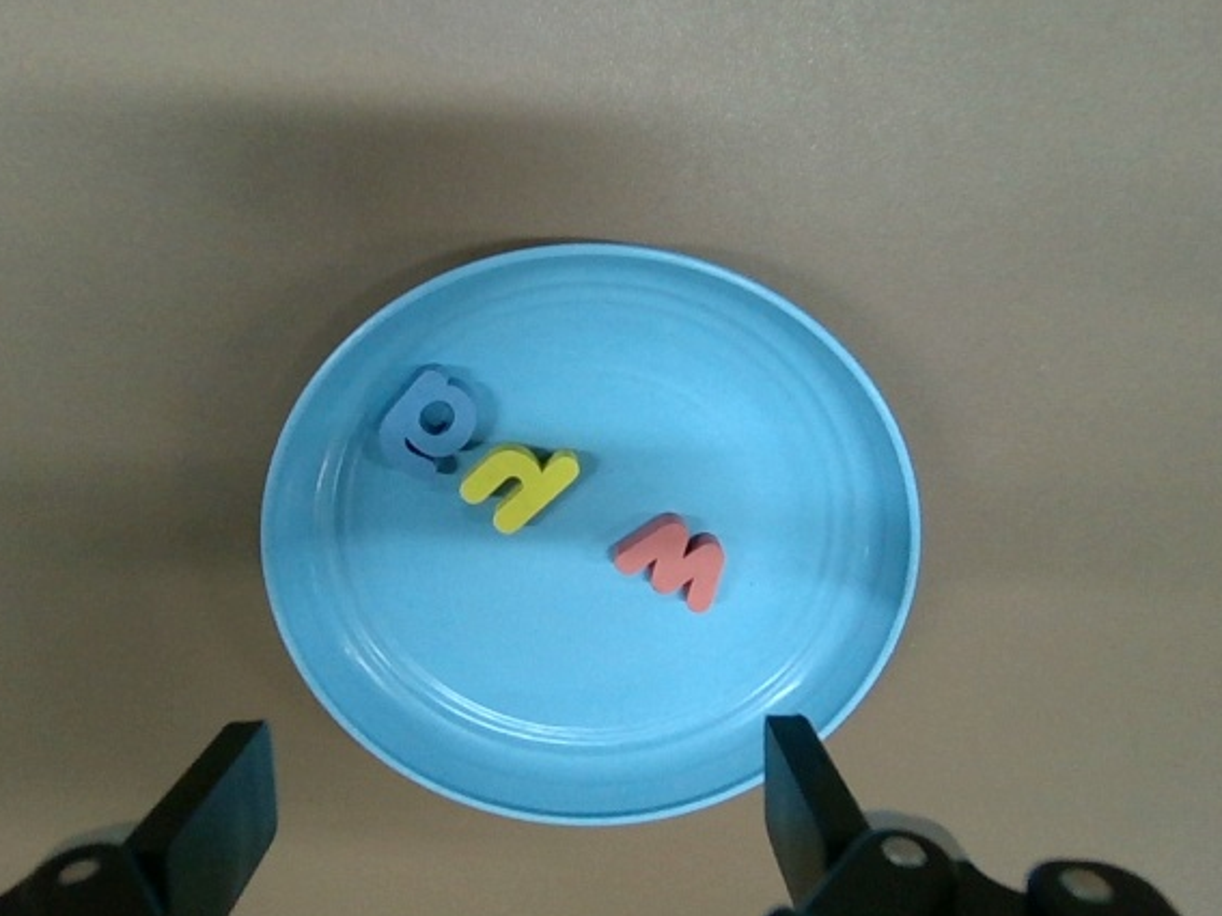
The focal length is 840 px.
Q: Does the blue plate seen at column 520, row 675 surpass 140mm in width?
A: yes
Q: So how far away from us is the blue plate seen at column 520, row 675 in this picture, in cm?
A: approx. 28.5cm
